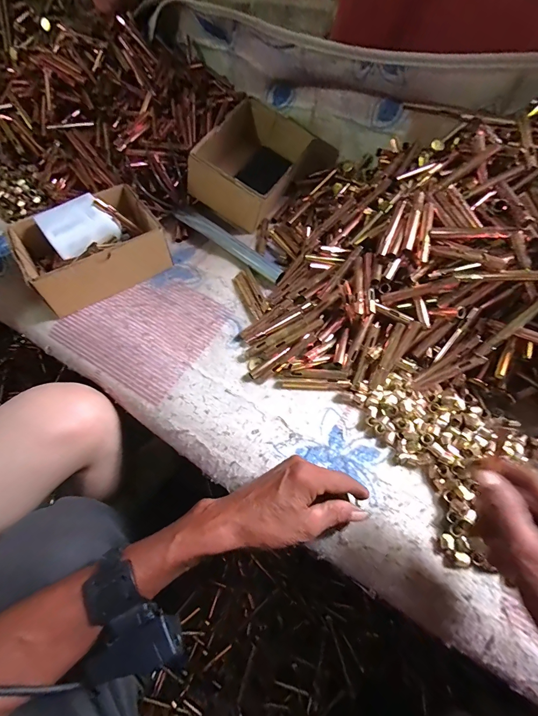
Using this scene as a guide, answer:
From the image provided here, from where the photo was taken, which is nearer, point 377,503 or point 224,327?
point 377,503

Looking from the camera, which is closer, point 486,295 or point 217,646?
point 486,295

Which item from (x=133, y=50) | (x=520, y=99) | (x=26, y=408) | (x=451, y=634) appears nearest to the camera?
(x=451, y=634)

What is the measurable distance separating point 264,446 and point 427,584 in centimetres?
20.1

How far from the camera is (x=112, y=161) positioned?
1.871ft

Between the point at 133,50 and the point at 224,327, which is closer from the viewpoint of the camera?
the point at 224,327

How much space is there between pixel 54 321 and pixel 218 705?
0.715 m

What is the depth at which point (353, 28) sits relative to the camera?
1.681 feet

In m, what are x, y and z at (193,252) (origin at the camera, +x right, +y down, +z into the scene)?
(-0.122, -0.167, 0.540)

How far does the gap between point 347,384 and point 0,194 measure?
618 mm

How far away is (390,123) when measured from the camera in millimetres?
594

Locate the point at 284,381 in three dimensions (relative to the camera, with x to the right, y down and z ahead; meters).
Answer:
(0.019, 0.030, 0.426)

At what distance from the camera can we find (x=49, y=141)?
592mm

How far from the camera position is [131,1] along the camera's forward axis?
608mm

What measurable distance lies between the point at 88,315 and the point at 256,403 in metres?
0.269

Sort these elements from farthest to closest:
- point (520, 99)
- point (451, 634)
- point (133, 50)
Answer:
point (133, 50), point (520, 99), point (451, 634)

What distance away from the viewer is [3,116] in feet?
1.867

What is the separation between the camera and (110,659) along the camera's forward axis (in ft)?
0.896

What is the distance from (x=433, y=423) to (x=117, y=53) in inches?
30.93

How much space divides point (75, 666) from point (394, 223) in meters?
0.552

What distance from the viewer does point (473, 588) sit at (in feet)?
1.033

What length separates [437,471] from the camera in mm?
366

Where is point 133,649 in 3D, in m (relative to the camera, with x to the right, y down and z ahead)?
(-0.112, 0.239, 0.268)
